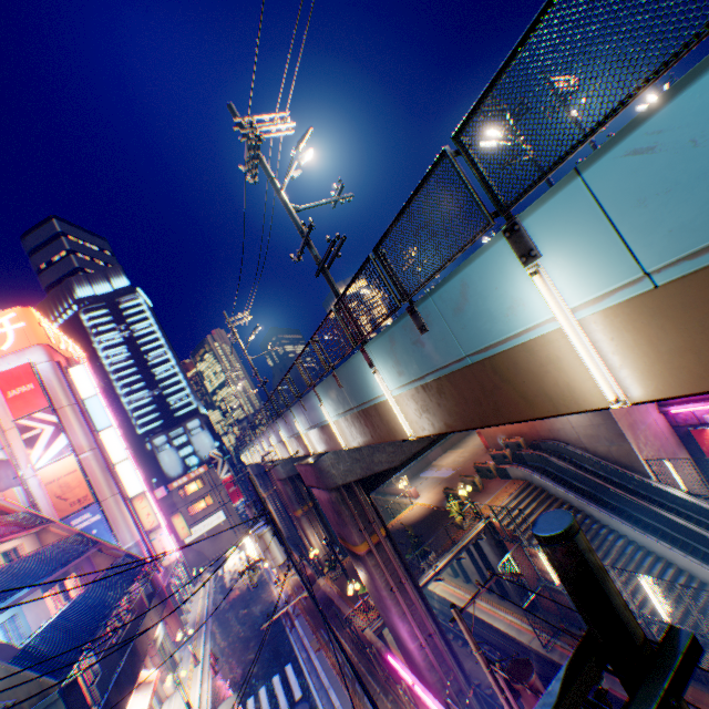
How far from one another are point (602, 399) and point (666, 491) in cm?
2323

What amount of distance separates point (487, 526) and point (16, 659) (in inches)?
881

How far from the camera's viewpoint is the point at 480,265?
4945 millimetres

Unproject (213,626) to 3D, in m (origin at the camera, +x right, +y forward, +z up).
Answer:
(-11.82, 29.66, -22.75)

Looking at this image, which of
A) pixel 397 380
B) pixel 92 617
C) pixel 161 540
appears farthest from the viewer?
pixel 161 540

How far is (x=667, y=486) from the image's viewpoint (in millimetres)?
20656

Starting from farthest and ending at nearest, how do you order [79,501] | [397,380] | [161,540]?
[161,540], [79,501], [397,380]

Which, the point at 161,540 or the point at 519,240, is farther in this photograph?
the point at 161,540

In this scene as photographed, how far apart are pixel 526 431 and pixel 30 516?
36.7m

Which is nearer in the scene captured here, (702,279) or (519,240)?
(702,279)

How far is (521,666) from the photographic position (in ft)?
35.9

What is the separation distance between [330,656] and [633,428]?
2185 centimetres

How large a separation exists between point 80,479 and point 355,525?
89.3 feet

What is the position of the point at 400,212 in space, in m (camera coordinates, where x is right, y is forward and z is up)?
(0.72, 5.59, 2.24)

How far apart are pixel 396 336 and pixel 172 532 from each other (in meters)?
48.9

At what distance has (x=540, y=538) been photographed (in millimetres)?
1640

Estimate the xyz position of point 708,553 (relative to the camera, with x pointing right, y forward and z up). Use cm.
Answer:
(1799, 1802, -1011)

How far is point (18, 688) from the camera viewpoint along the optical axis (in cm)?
1142

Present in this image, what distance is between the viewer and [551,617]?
2067 cm

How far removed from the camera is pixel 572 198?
368 centimetres

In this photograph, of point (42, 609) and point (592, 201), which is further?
point (42, 609)

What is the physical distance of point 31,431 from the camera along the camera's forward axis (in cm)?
2958

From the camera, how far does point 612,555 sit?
18.6m
